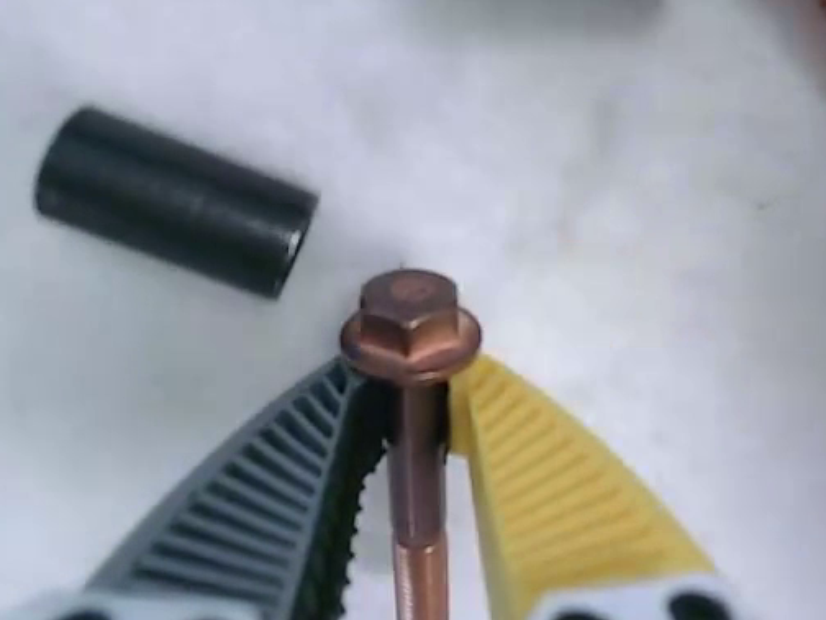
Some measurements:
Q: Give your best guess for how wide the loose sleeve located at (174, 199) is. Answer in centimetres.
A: Just about 1.6 centimetres.
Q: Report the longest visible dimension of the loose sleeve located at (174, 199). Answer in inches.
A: Best guess, 1.4 inches.
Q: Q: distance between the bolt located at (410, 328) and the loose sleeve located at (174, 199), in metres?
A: Straight line: 0.037 metres.
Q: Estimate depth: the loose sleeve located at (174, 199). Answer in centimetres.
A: Depth: 10.0 centimetres.
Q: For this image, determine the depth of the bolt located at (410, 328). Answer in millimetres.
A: 104 millimetres from the camera.
